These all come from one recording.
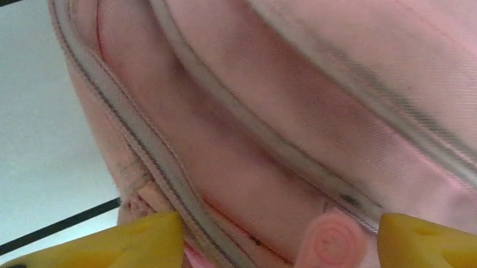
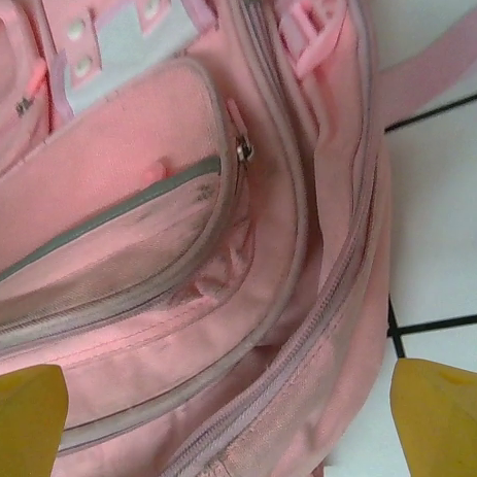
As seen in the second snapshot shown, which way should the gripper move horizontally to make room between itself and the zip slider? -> Right.
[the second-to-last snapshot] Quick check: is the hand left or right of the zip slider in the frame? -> Left.
